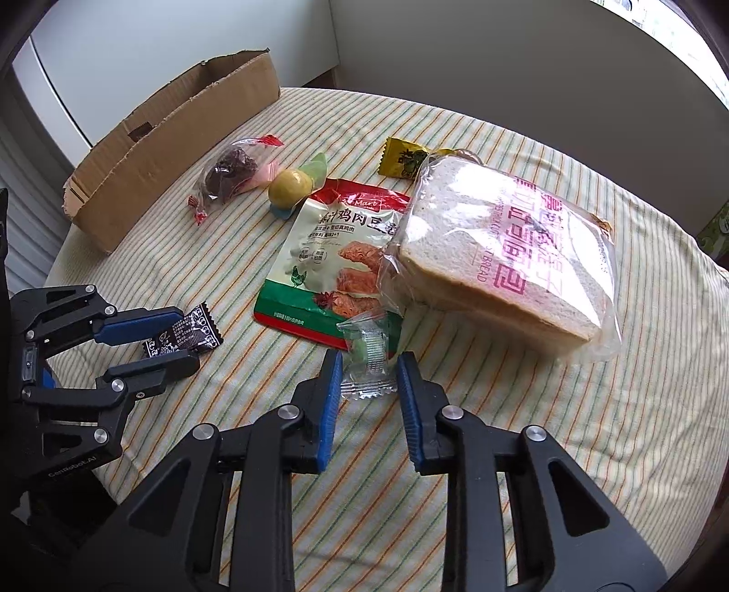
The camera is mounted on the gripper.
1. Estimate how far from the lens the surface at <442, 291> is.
105mm, roughly.
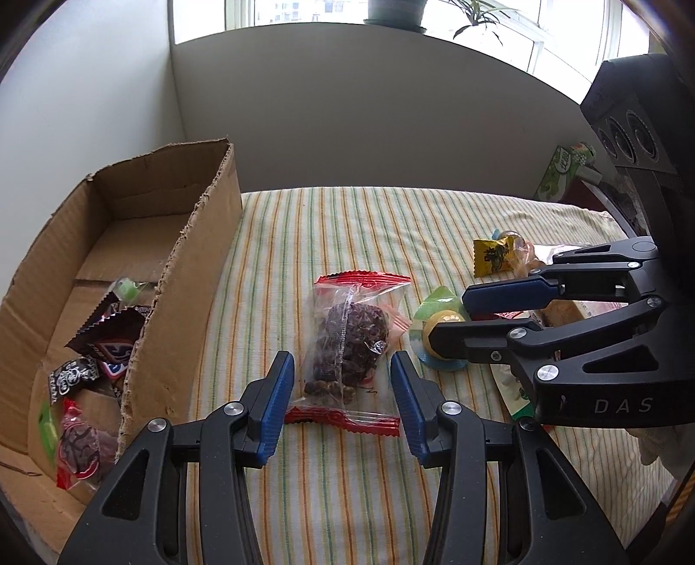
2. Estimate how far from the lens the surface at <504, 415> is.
119mm, roughly.
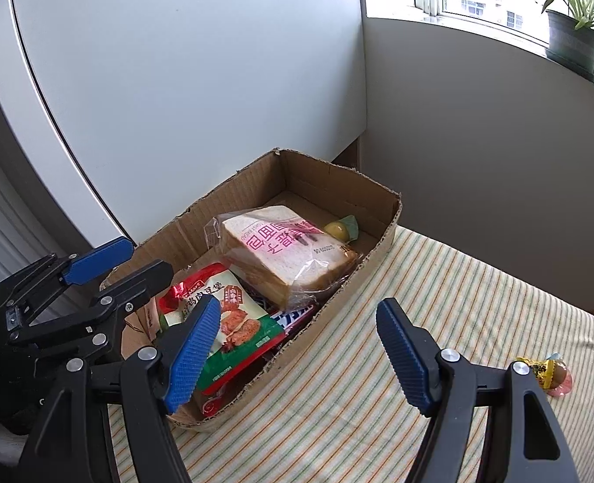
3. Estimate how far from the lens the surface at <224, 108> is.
316mm, roughly.
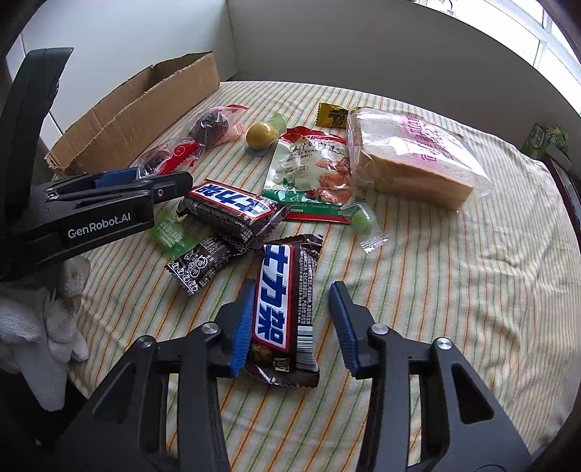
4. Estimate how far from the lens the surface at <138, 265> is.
135mm, roughly.
